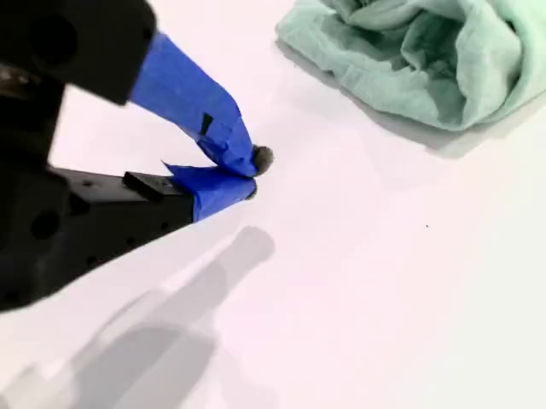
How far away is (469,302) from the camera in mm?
122

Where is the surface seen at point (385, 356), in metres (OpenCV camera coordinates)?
(0.029, 0.056, 0.118)

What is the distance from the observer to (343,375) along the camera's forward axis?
0.118 metres

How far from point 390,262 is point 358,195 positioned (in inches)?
1.57

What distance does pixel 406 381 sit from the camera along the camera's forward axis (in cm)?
11.2

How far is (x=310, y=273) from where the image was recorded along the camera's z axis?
145mm

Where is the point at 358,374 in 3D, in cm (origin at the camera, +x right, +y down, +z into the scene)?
(2.1, 6.1, 11.6)

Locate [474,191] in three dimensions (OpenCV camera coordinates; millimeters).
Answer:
(74, -3, 151)

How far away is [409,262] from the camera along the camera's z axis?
138 millimetres

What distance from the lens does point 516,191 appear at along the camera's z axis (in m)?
0.147

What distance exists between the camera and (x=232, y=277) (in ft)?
0.510

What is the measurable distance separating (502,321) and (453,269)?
22 mm

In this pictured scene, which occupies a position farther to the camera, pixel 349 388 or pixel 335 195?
pixel 335 195

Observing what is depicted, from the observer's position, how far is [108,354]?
0.148 meters

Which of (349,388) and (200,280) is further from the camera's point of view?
(200,280)

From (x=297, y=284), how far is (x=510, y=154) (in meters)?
0.110

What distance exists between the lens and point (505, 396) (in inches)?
4.05

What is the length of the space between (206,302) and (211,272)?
0.049 feet

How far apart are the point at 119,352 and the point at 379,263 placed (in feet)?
0.357

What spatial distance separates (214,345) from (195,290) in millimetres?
29
